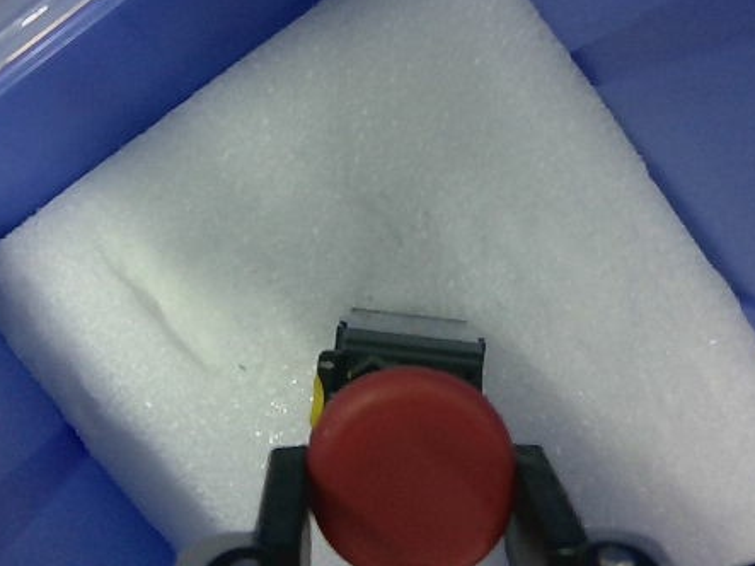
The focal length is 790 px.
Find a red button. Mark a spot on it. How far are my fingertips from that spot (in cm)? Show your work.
Where the fingertips would meet: at (405, 497), depth ≈ 16.0 cm
Red button: at (409, 445), depth ≈ 14.4 cm
Forward = object depth - fingertip depth = 14.4 - 16.0 = -1.6 cm
Right of the fingertips ≈ 0.0 cm
Down from the fingertips ≈ -1.5 cm
Total distance = sqrt(forward^2 + right^2 + down^2) = sqrt((-1.6)^2 + 0.0^2 + (-1.5)^2) = 2.2 cm
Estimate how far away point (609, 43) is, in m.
0.19
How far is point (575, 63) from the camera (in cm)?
21.4
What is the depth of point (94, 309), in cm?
21.9
